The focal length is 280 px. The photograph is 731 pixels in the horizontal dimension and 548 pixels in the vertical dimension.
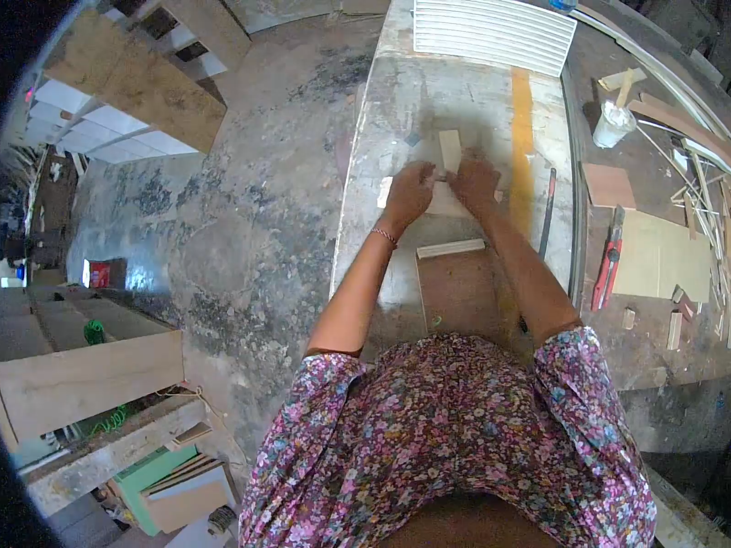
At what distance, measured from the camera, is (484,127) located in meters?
0.453

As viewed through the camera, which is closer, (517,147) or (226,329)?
(517,147)

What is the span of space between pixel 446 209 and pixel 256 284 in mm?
1266

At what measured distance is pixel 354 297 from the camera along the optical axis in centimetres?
33.9

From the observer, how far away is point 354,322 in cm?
33.5

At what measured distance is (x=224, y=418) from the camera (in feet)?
5.250

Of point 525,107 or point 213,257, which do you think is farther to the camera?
point 213,257

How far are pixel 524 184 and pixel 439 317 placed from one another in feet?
0.961

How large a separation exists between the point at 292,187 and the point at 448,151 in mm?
1165

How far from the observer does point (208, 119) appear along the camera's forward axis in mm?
1625

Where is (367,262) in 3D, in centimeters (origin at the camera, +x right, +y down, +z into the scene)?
(0.3, -1.4, 34.1)

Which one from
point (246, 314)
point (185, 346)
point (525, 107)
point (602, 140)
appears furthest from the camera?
point (185, 346)

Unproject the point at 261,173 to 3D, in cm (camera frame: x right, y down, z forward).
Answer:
(-61.9, -57.8, 148.6)

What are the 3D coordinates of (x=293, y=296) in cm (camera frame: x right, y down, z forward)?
(-38.3, 11.6, 144.6)

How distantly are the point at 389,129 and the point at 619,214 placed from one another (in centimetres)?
45.8

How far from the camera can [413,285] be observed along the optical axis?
18.41 inches

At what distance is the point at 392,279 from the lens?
19.05 inches

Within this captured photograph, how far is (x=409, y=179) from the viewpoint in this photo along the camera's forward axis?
0.356 m

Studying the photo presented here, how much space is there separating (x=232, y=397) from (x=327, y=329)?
1678 millimetres

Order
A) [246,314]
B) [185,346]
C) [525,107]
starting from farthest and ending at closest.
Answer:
[185,346], [246,314], [525,107]

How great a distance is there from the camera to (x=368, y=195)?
496mm

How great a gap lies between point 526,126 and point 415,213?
0.337 m
